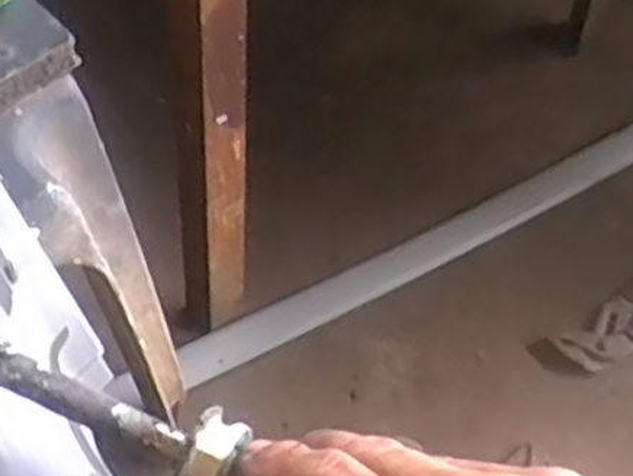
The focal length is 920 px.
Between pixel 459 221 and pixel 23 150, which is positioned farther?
pixel 459 221

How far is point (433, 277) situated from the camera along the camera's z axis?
34.57 inches

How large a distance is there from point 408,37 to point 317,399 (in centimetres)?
40.7

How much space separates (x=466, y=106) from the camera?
998 millimetres

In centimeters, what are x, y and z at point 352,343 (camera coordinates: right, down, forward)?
(3.0, 9.3, 84.3)

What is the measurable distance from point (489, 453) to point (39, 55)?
524mm

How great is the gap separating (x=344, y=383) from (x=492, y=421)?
12.7cm

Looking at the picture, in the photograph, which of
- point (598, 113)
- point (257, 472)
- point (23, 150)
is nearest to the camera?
point (257, 472)

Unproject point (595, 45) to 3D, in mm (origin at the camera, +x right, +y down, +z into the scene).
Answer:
(299, -208, 1020)

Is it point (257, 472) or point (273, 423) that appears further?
point (273, 423)

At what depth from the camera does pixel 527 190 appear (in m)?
1.01

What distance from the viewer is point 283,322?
2.825 ft

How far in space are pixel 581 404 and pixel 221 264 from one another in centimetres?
33.0

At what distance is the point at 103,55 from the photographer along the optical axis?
1697 mm

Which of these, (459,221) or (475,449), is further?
(459,221)

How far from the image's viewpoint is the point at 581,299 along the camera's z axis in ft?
2.91

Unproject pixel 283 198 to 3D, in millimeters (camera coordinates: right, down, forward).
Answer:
(-33, -40, 913)

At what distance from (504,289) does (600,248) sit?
116 mm

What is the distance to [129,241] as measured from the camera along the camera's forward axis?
584 millimetres

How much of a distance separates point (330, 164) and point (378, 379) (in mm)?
256

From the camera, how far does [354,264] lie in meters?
0.97

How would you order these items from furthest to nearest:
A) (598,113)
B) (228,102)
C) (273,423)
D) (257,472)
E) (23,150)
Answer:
(598,113) > (273,423) > (228,102) > (23,150) > (257,472)

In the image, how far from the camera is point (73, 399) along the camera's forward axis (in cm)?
30.1
